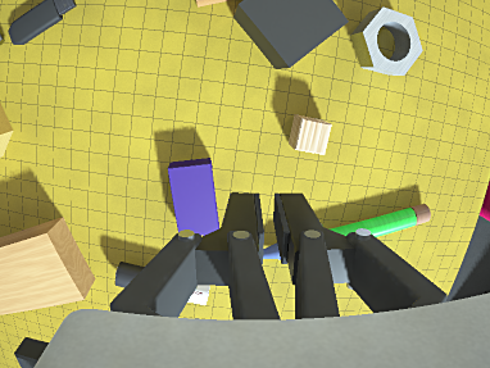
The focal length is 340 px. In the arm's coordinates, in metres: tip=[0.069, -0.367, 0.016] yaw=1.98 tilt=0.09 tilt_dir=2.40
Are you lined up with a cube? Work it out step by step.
Cube: at (289, 16)
Going straight down, the gripper lands at: (246, 155)
Error right in the picture ≈ 0.017 m
Error up in the picture ≈ 0.081 m
Picture right, in the arm's axes = (cos(yaw), sin(yaw)) = (cos(1.98), sin(1.98)) = (-0.398, 0.917)
Picture up, in the arm's axes = (-sin(yaw), cos(yaw)) = (-0.917, -0.398)
Move = error right × picture right + error up × picture up = 0.017 × (-0.398, 0.917) + 0.081 × (-0.917, -0.398) = (-0.081, -0.017) m
Goal = tip + move = (0.069, -0.367) + (-0.081, -0.017) = (-0.012, -0.384) m
Length of the move = √((-0.081)² + (-0.017)²) = 0.083 m
Lined up (within 0.02 m)? 0.083 ≥ 0.02, so no
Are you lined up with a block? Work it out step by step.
Block: at (194, 195)
Going straight down, the gripper lands at: (246, 155)
Error right in the picture ≈ -0.033 m
Error up in the picture ≈ -0.021 m
Picture right, in the arm's axes = (cos(yaw), sin(yaw)) = (cos(1.98), sin(1.98)) = (-0.398, 0.917)
Picture up, in the arm's axes = (-sin(yaw), cos(yaw)) = (-0.917, -0.398)
Move = error right × picture right + error up × picture up = -0.033 × (-0.398, 0.917) + (-0.021) × (-0.917, -0.398) = (0.032, -0.022) m
Goal = tip + move = (0.069, -0.367) + (0.032, -0.022) = (0.101, -0.389) m
Length of the move = √(0.032² + (-0.022)²) = 0.039 m
Lined up (within 0.02 m)? 0.039 ≥ 0.02, so no
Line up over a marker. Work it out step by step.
Marker: at (375, 225)
Going straight down, the gripper lands at: (246, 155)
Error right in the picture ≈ 0.089 m
Error up in the picture ≈ -0.048 m
Picture right, in the arm's axes = (cos(yaw), sin(yaw)) = (cos(1.98), sin(1.98)) = (-0.398, 0.917)
Picture up, in the arm's axes = (-sin(yaw), cos(yaw)) = (-0.917, -0.398)
Move = error right × picture right + error up × picture up = 0.089 × (-0.398, 0.917) + (-0.048) × (-0.917, -0.398) = (0.009, 0.101) m
Goal = tip + move = (0.069, -0.367) + (0.009, 0.101) = (0.078, -0.266) m
Length of the move = √(0.009² + 0.101²) = 0.101 m
Lined up before the move (within 0.02 m)? 0.101 ≥ 0.02, so no
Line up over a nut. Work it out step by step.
Nut: at (402, 39)
Going straight down, the gripper lands at: (246, 155)
Error right in the picture ≈ 0.101 m
Error up in the picture ≈ 0.079 m
Picture right, in the arm's axes = (cos(yaw), sin(yaw)) = (cos(1.98), sin(1.98)) = (-0.398, 0.917)
Picture up, in the arm's axes = (-sin(yaw), cos(yaw)) = (-0.917, -0.398)
Move = error right × picture right + error up × picture up = 0.101 × (-0.398, 0.917) + 0.079 × (-0.917, -0.398) = (-0.113, 0.061) m
Goal = tip + move = (0.069, -0.367) + (-0.113, 0.061) = (-0.044, -0.306) m
Length of the move = √((-0.113)² + 0.061²) = 0.128 m
Lined up before the move (within 0.02 m)? 0.128 ≥ 0.02, so no
